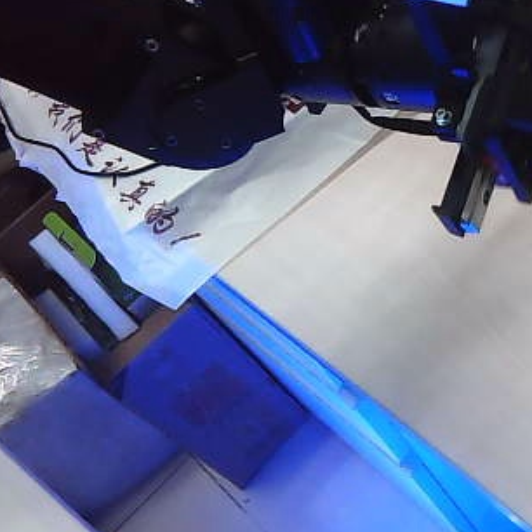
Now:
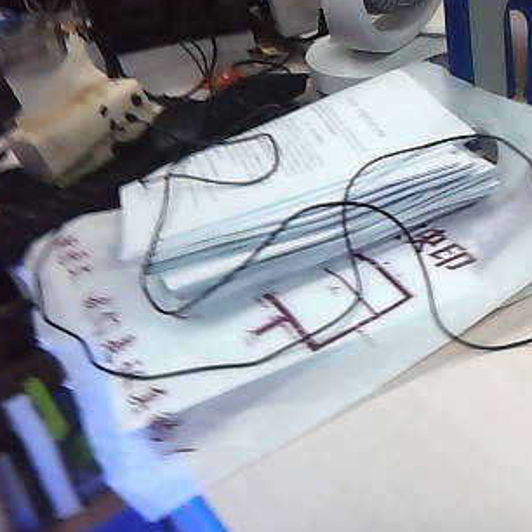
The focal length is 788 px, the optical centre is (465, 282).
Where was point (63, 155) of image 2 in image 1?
out of view
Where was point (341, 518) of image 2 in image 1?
[357, 271]
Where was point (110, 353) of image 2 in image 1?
[88, 156]
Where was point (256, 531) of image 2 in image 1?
[275, 298]
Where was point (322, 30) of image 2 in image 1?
out of view
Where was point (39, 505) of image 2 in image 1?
[96, 331]
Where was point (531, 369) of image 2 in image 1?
hidden
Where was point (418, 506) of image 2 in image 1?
[432, 245]
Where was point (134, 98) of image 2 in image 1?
out of view
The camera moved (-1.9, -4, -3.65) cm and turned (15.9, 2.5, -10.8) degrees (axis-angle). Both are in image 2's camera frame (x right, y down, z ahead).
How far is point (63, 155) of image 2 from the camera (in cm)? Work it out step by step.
Same point in image 1: out of view, so can't triangulate
Depth by eye ≈ 84.0 cm
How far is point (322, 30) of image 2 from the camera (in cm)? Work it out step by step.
Same point in image 1: out of view, so can't triangulate
Depth by eye ≈ 114.2 cm
